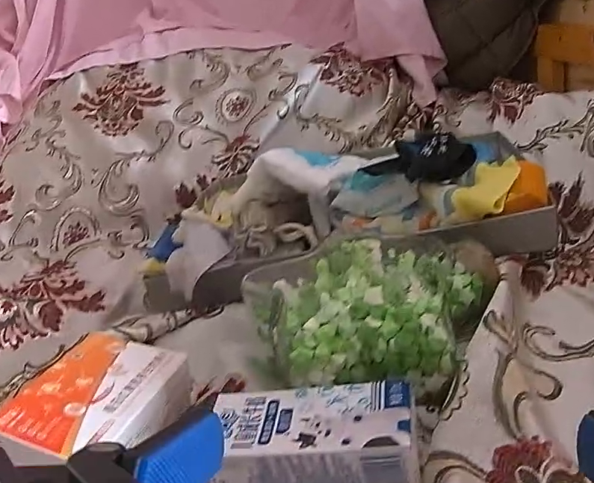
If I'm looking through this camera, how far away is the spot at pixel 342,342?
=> 320 millimeters
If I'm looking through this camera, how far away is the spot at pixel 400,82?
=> 854 millimeters
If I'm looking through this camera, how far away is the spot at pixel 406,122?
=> 791 millimeters
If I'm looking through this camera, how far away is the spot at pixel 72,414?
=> 279 millimeters
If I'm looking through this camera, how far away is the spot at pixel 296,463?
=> 260 millimeters
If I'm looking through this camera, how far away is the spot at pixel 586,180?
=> 433 millimeters
